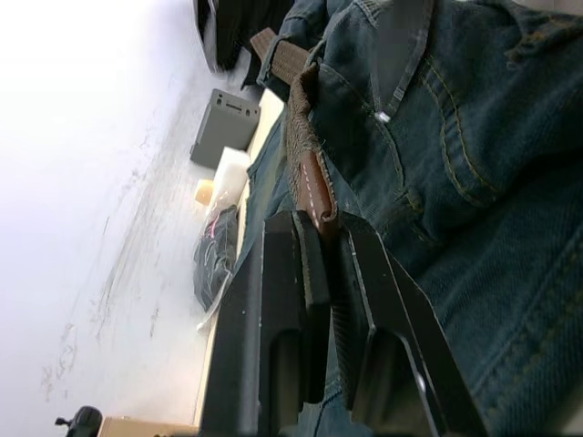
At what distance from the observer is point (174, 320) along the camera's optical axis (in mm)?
630

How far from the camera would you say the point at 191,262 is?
70.6cm

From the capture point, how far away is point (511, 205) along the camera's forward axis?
0.379ft

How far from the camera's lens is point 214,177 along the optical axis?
0.841m

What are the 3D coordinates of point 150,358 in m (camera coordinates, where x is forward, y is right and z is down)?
(0.583, -0.224, 0.232)

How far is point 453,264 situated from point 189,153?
0.805m

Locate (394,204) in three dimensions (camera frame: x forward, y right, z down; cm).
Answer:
(14.9, 4.5, -0.5)

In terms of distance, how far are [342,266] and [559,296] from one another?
0.069 metres

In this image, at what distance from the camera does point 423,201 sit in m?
0.136

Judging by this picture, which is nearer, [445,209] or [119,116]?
[445,209]

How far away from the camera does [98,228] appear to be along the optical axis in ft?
2.249

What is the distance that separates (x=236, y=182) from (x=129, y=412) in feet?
1.404

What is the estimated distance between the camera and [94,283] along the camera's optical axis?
0.626m

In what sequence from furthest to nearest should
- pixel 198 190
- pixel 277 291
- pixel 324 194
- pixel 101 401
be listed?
pixel 198 190 → pixel 101 401 → pixel 324 194 → pixel 277 291

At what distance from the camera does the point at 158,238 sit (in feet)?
2.342

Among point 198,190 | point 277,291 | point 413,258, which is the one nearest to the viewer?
point 277,291

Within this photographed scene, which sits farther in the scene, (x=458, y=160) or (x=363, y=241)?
(x=458, y=160)

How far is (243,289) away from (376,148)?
12.6 cm

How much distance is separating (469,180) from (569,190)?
0.028 metres

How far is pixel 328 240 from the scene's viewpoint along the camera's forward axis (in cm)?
7.8

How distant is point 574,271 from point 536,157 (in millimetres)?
36

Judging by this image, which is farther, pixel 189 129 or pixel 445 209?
pixel 189 129

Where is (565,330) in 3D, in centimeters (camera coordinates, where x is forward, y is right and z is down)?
(9.2, 7.4, 3.0)
